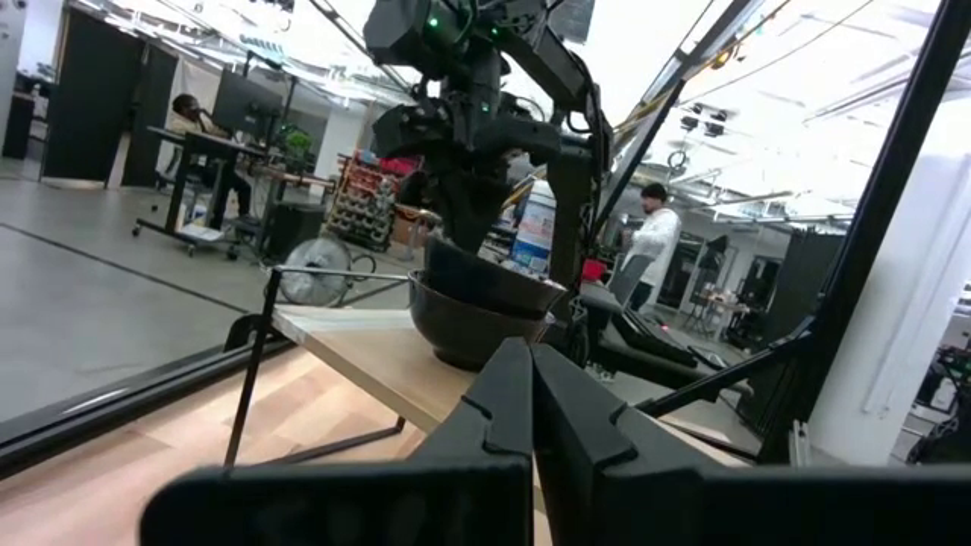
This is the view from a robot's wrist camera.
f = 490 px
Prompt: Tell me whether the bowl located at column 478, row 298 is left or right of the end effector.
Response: Left.

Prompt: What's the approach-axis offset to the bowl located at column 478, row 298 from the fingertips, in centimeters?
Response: 22.0 cm.

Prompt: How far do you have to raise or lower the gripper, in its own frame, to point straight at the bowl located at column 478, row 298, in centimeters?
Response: Down: 7.5 cm.

